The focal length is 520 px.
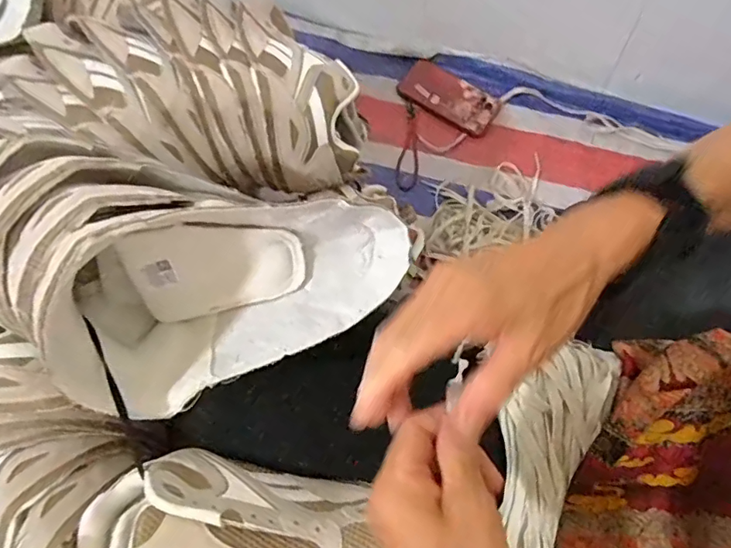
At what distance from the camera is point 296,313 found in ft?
1.373

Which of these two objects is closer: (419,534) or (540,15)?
(419,534)

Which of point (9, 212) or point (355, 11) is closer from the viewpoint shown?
point (9, 212)

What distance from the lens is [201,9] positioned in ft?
1.921

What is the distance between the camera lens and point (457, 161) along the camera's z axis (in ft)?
2.683

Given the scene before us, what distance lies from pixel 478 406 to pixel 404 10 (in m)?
0.767

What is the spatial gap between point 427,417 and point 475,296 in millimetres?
74

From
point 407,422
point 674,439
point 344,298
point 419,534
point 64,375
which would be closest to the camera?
point 419,534

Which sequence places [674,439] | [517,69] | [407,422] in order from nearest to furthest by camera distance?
[407,422] → [674,439] → [517,69]

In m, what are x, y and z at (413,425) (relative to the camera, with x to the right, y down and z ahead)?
(0.025, 0.076, 0.249)

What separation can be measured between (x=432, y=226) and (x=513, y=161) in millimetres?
172

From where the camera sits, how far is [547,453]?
0.338m

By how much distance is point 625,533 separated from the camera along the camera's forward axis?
288 mm

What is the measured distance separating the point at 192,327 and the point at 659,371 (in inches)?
14.30

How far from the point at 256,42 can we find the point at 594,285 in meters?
0.455

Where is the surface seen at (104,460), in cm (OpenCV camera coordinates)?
(-22.1, 16.2, 44.8)

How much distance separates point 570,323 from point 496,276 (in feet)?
0.136

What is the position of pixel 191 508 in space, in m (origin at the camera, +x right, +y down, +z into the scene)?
(-0.108, 0.149, 0.320)

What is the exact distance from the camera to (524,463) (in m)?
0.344

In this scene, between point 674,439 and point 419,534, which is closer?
point 419,534

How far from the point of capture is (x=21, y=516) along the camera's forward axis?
0.404m

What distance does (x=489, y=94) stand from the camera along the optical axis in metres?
0.855

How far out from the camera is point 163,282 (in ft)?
1.391
